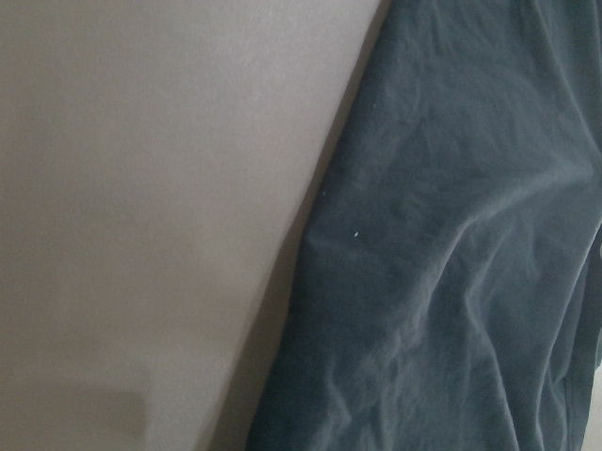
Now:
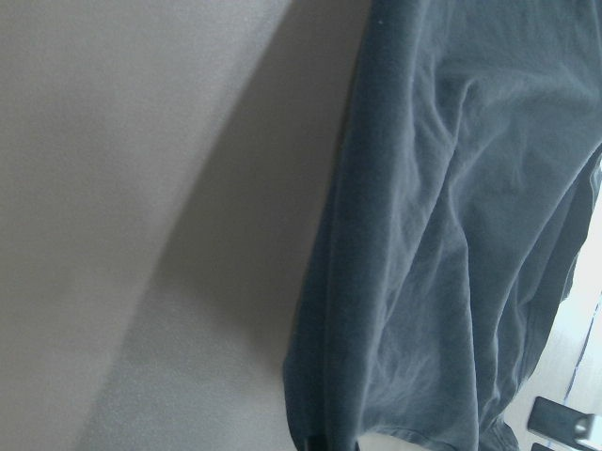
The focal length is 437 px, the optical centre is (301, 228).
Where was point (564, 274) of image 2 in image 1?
[594, 344]
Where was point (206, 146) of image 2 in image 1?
[244, 326]
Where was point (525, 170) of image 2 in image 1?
[537, 258]
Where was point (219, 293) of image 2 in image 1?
out of view
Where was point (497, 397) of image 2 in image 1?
out of view
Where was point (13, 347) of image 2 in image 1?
out of view
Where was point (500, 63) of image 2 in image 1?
[497, 173]
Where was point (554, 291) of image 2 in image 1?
[587, 362]
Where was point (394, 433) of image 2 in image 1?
out of view
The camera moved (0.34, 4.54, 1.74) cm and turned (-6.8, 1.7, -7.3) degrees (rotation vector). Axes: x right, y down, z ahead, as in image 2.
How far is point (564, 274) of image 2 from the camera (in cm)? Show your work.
Same point in image 1: (594, 344)
Lens distortion: small
With the camera's turn undone = (594, 344) rotated by (6.8, -1.7, 7.3) degrees = (555, 322)
Shift in y = 322 − 274 = 48 px
Pixels from centre = 322 − 228 = 94 px
Depth = (focal length × move down − pixels from centre × move ahead) ÷ shift = (437 × 4.54 − 94 × 1.74) ÷ 48 = (1983.98 − 163.56) ÷ 48 = 1820.42 ÷ 48 = 37.9 cm
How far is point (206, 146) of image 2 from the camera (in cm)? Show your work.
Same point in image 1: (244, 326)
Lens distortion: small
With the camera's turn undone = (244, 326) rotated by (6.8, -1.7, 7.3) degrees = (223, 264)
Shift in y = 264 − 146 = 118 px
Pixels from centre = 264 − 228 = 36 px
Depth = (focal length × move down − pixels from centre × move ahead) ÷ shift = (437 × 4.54 − 36 × 1.74) ÷ 118 = (1983.98 − 62.64) ÷ 118 = 1921.34 ÷ 118 = 16.3 cm
